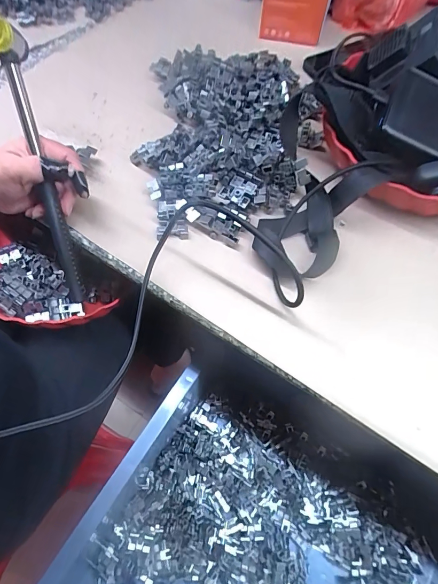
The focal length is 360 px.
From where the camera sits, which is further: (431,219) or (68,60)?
(68,60)

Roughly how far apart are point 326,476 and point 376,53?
21.35 inches

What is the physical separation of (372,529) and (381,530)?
0.057 feet

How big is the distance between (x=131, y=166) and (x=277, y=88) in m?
0.21

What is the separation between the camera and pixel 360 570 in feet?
1.46

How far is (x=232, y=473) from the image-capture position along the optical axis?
490 millimetres

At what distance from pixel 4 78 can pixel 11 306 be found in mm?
336

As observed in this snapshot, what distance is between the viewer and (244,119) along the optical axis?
0.46 metres

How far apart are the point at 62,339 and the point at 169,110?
0.33 m

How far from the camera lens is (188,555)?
17.10 inches

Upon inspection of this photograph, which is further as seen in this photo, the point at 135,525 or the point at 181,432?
the point at 181,432

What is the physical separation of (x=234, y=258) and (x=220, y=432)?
0.29 metres

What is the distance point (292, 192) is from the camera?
1.340ft

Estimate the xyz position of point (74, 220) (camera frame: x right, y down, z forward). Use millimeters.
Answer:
(-158, -77, 384)

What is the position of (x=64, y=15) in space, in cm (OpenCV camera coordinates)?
(-26.6, -47.0, 62.8)

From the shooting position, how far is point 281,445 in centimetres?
52.0

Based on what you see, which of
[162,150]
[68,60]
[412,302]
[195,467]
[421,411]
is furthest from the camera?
[68,60]

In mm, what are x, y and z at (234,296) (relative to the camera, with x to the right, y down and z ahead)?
(14, 6, 350)

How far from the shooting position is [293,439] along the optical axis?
0.53 metres

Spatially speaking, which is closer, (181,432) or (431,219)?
(431,219)

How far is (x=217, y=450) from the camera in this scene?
50.6 centimetres

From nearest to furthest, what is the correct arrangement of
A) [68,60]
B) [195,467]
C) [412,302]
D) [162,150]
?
[412,302]
[162,150]
[195,467]
[68,60]

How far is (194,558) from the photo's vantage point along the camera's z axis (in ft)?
1.43
